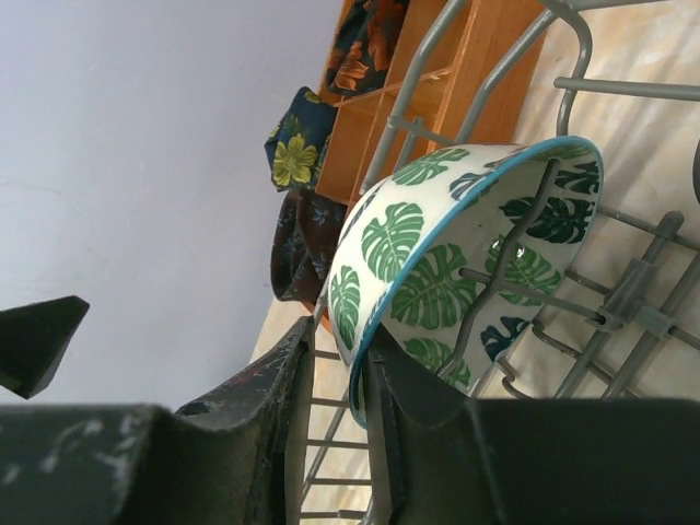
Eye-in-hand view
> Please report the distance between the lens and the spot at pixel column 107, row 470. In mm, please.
31 mm.
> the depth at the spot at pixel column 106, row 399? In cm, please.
67.6 cm.
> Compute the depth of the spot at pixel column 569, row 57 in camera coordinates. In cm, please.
22.0 cm.
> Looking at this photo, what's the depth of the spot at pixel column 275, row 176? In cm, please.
40.1 cm.
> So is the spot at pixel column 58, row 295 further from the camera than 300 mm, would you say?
Yes.
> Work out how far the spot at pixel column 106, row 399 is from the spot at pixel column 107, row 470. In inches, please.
30.3 in.
